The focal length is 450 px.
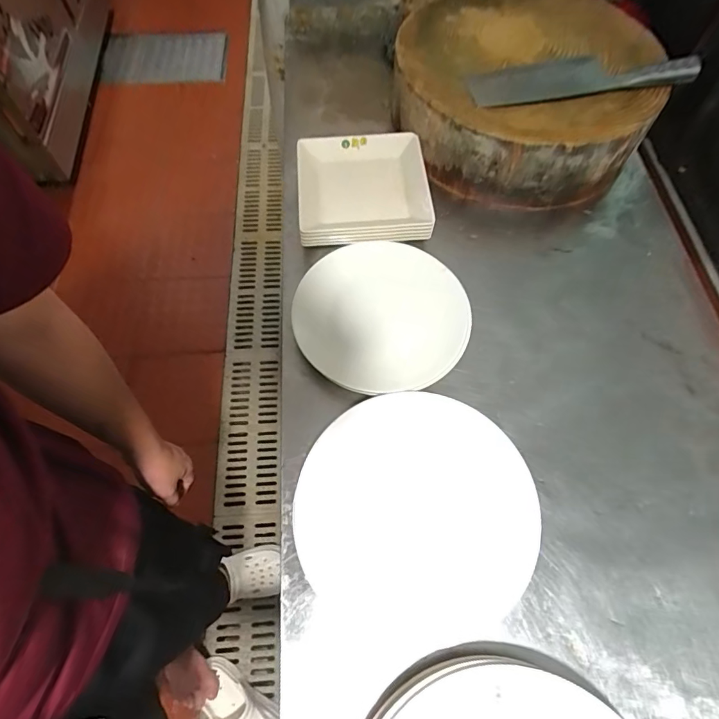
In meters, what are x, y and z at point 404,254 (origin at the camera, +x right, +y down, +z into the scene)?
(0.063, -0.147, 0.625)

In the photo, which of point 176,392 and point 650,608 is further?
point 176,392

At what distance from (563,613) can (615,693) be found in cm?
7.7

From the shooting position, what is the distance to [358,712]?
43.1cm

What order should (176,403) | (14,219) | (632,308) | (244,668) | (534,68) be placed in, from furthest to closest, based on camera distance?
(176,403) > (244,668) > (534,68) > (632,308) > (14,219)

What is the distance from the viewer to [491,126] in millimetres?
631

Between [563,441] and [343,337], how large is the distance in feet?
0.97

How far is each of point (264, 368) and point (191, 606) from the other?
3.069 feet

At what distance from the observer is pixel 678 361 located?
59.1cm

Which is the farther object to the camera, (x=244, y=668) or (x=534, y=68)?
(x=244, y=668)

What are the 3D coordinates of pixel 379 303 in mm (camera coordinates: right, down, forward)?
(27, -75, 595)

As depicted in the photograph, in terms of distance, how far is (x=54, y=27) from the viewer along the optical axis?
5.864 ft

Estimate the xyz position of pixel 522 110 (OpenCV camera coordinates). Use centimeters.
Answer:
(24.0, -36.6, 65.9)

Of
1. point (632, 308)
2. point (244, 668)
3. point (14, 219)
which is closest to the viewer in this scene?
point (14, 219)

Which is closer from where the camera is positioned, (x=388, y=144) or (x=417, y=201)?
(x=417, y=201)

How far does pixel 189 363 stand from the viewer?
1.53 metres

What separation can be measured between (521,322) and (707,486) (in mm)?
284

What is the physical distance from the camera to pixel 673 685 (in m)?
0.43

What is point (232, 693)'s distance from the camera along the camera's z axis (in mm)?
1080

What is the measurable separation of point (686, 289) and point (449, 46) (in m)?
0.53

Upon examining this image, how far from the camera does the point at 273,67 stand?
3.566ft

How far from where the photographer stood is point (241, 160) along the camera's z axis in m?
2.08

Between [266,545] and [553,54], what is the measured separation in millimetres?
1278
